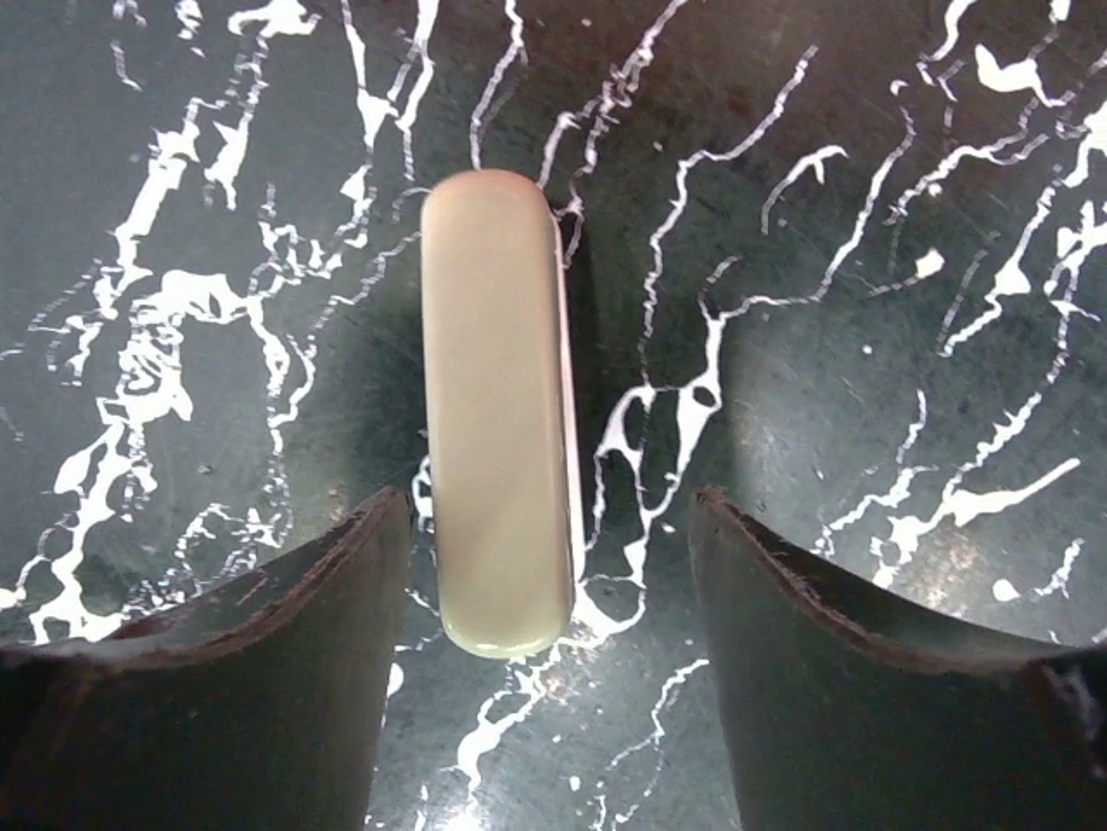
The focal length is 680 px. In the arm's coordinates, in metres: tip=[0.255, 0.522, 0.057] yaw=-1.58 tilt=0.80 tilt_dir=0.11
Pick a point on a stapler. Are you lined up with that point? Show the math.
Stapler: at (502, 407)
Where the gripper would land if lowered vertically: (552, 511)
Offset right in the picture ≈ -0.009 m
Offset up in the picture ≈ 0.023 m
Picture right, in the arm's axes = (cos(yaw), sin(yaw)) = (cos(-1.58), sin(-1.58)) = (-0.009, -1.000)
Picture up, in the arm's axes = (-sin(yaw), cos(yaw)) = (1.000, -0.009)
Move = offset right · picture right + offset up · picture up = -0.009 · (-0.009, -1.000) + 0.023 · (1.000, -0.009) = (0.023, 0.009) m
Target = tip + move = (0.255, 0.522) + (0.023, 0.009) = (0.278, 0.531) m
Length of the move = √(0.023² + 0.009²) = 0.025 m
Lined up (within 0.02 m)? 0.025 ≥ 0.02, so no
